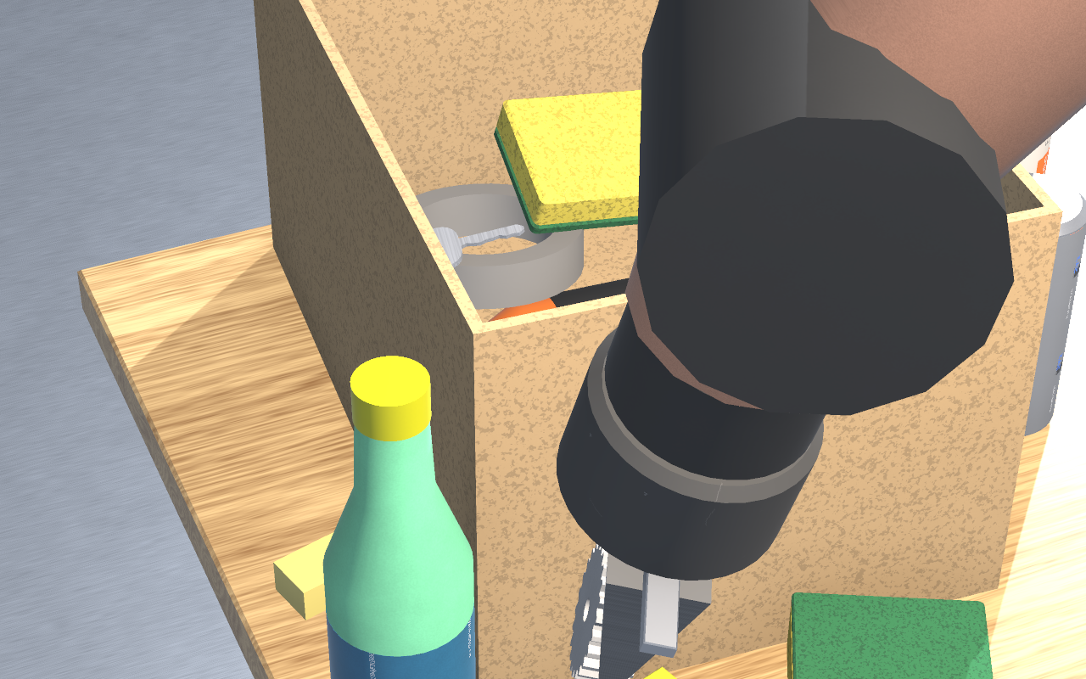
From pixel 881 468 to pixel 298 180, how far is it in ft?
1.166

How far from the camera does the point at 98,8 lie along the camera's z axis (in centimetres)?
319.1

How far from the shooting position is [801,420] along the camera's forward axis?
0.746 metres

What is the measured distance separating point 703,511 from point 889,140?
17.8 centimetres

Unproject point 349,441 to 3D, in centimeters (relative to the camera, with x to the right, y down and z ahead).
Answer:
(-9.9, 5.2, 121.7)

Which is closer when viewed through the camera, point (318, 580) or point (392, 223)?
point (392, 223)

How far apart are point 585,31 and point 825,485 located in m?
0.375

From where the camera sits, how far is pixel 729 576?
3.500ft

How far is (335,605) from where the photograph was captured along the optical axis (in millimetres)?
940

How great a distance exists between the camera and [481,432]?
3.164ft

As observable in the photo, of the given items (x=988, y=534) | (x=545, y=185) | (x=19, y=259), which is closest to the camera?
(x=988, y=534)

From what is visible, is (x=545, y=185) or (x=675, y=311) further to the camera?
(x=545, y=185)

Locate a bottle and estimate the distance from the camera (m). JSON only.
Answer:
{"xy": [397, 543], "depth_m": 0.916}

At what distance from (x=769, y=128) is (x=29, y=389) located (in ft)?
6.662

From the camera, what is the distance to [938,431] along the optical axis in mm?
1056

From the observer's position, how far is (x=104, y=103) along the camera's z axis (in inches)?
118.44

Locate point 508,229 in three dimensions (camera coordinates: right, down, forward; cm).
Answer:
(-1.7, -5.6, 120.4)

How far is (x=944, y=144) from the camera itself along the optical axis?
0.632 meters
